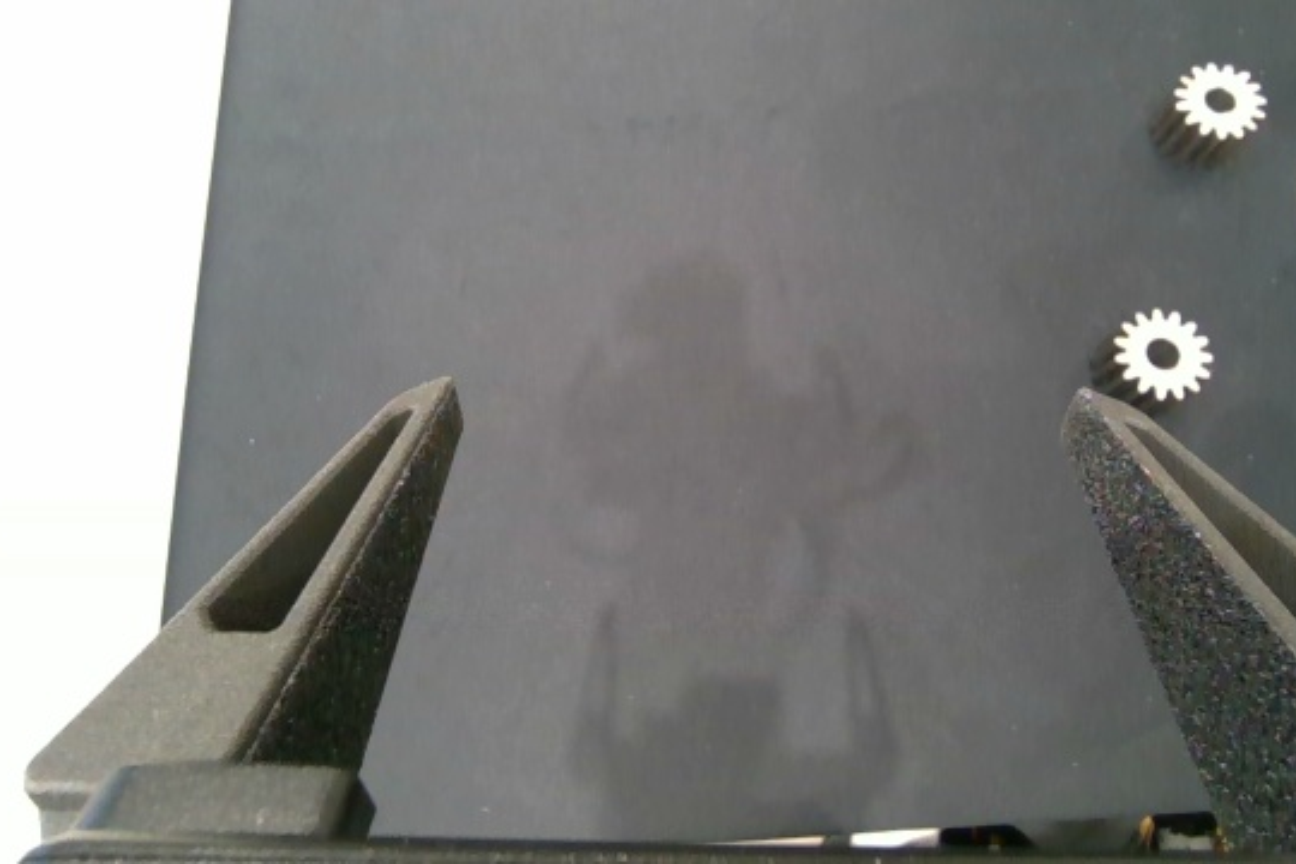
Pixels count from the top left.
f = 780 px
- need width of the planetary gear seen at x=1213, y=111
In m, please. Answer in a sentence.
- In reality, the planetary gear seen at x=1213, y=111 is 0.04 m wide.
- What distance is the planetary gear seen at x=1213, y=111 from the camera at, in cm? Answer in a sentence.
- From the lens, the planetary gear seen at x=1213, y=111 is about 37 cm away.
